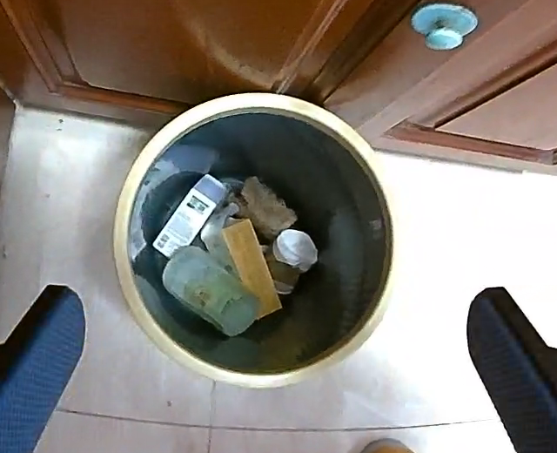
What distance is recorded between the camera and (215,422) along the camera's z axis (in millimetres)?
626

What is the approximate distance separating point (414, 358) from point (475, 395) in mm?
123

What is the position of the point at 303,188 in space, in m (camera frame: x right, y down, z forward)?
(0.027, -0.040, 0.578)

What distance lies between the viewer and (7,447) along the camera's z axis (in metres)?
0.077

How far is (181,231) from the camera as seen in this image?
0.588 m

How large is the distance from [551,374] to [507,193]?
0.715 metres

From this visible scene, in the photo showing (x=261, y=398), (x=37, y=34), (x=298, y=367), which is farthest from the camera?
(x=261, y=398)

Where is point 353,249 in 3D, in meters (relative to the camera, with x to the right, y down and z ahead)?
(0.073, 0.023, 0.518)

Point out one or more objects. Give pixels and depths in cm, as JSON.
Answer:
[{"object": "tiled floor", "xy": [490, 206], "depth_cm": 72.5}, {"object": "white labelled packet", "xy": [190, 214], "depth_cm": 59.0}, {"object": "trash bin", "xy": [133, 188], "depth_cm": 38.3}, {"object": "yellow box", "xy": [251, 262], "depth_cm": 58.7}, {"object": "small white wad", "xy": [296, 249], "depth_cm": 59.6}, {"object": "crumpled green carton", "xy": [207, 288], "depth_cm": 56.2}]

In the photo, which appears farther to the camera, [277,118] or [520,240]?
[520,240]

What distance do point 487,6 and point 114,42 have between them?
0.266 meters

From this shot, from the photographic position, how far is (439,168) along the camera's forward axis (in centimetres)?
70.5

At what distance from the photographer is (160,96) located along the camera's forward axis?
493 mm

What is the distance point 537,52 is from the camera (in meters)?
0.337

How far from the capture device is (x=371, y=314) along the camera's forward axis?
440mm

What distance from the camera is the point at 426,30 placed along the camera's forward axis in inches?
11.11

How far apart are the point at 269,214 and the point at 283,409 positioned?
0.810 ft

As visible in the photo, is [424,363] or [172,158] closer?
[172,158]
